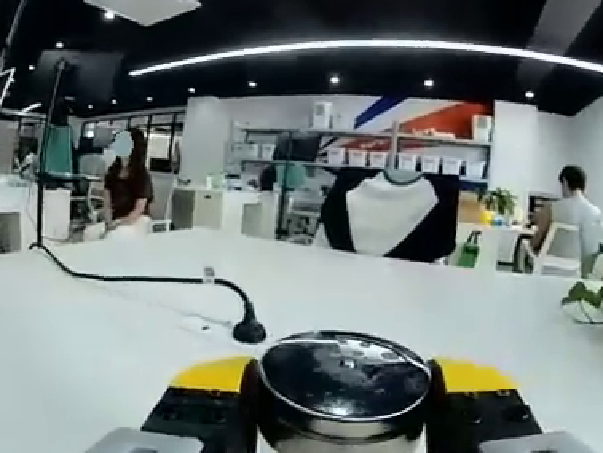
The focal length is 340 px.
The spot at (436, 69) has a depth from the camera of 13.8 ft.
The spot at (554, 155) has a depth from the camera of 12.2 ft.
The spot at (362, 40) has a depth from the camera of 10.7 ft.
The spot at (576, 299) has a depth from the camera of 1.3 ft.
The spot at (292, 3) has a depth from the camera of 10.2 ft.
